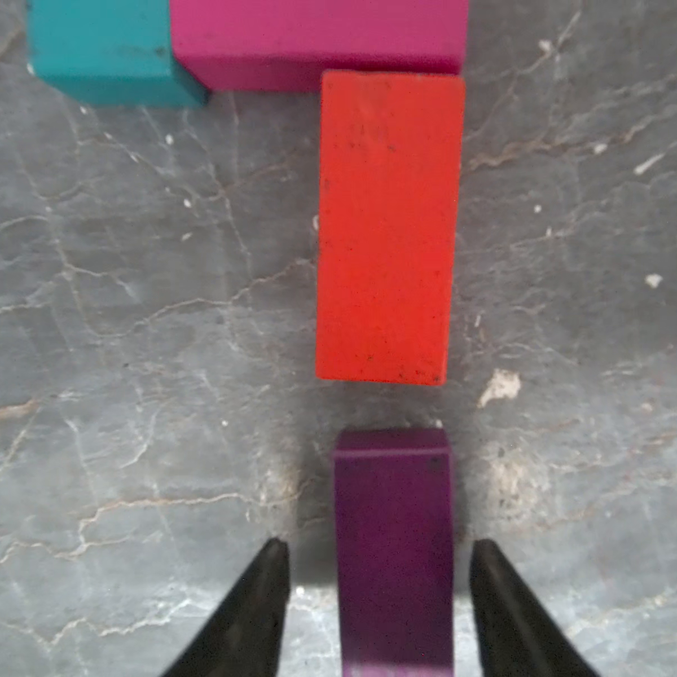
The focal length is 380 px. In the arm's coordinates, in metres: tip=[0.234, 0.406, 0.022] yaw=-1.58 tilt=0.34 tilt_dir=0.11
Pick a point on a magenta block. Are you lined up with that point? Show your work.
Magenta block: pixel (316, 41)
Where the gripper would land: (391, 555)
Offset right in the image ~ -0.016 m
Offset up in the image ~ 0.108 m
Image right, in the arm's axes = (cos(yaw), sin(yaw)) = (cos(-1.58), sin(-1.58)) = (-0.009, -1.000)
Image up, in the arm's axes = (-sin(yaw), cos(yaw)) = (1.000, -0.009)
Move = offset right * image right + offset up * image up = -0.016 * (-0.009, -1.000) + 0.108 * (1.000, -0.009) = (0.108, 0.015) m
Goal = tip + move = (0.234, 0.406) + (0.108, 0.015) = (0.342, 0.421) m
Length of the move = sqrt(0.108**2 + 0.015**2) = 0.109 m
Lined up (within 0.02 m)? 0.109 >= 0.02, so no
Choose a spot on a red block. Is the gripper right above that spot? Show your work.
Red block: pixel (385, 229)
Where the gripper would land: (391, 555)
Offset right in the image ~ -0.003 m
Offset up in the image ~ 0.073 m
Image right, in the arm's axes = (cos(yaw), sin(yaw)) = (cos(-1.58), sin(-1.58)) = (-0.009, -1.000)
Image up, in the arm's axes = (-sin(yaw), cos(yaw)) = (1.000, -0.009)
Move = offset right * image right + offset up * image up = -0.003 * (-0.009, -1.000) + 0.073 * (1.000, -0.009) = (0.073, 0.002) m
Goal = tip + move = (0.234, 0.406) + (0.073, 0.002) = (0.307, 0.408) m
Length of the move = sqrt(0.073**2 + 0.002**2) = 0.073 m
Lined up (within 0.02 m)? 0.073 >= 0.02, so no
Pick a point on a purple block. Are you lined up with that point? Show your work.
Purple block: pixel (391, 528)
Where the gripper would land: (391, 555)
Offset right in the image ~ 0.000 m
Offset up in the image ~ 0.010 m
Image right, in the arm's axes = (cos(yaw), sin(yaw)) = (cos(-1.58), sin(-1.58)) = (-0.009, -1.000)
Image up, in the arm's axes = (-sin(yaw), cos(yaw)) = (1.000, -0.009)
Move = offset right * image right + offset up * image up = 0.000 * (-0.009, -1.000) + 0.010 * (1.000, -0.009) = (0.010, 0.000) m
Goal = tip + move = (0.234, 0.406) + (0.010, 0.000) = (0.244, 0.406) m
Length of the move = sqrt(0.010**2 + 0.000**2) = 0.010 m
Lined up (within 0.02 m)? 0.010 < 0.02, so yes
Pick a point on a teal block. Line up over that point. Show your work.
Teal block: pixel (109, 53)
Where the gripper would land: (391, 555)
Offset right in the image ~ -0.059 m
Offset up in the image ~ 0.105 m
Image right, in the arm's axes = (cos(yaw), sin(yaw)) = (cos(-1.58), sin(-1.58)) = (-0.009, -1.000)
Image up, in the arm's axes = (-sin(yaw), cos(yaw)) = (1.000, -0.009)
Move = offset right * image right + offset up * image up = -0.059 * (-0.009, -1.000) + 0.105 * (1.000, -0.009) = (0.106, 0.058) m
Goal = tip + move = (0.234, 0.406) + (0.106, 0.058) = (0.340, 0.464) m
Length of the move = sqrt(0.106**2 + 0.058**2) = 0.121 m
Lined up to begin with (within 0.02 m)? 0.121 >= 0.02, so no
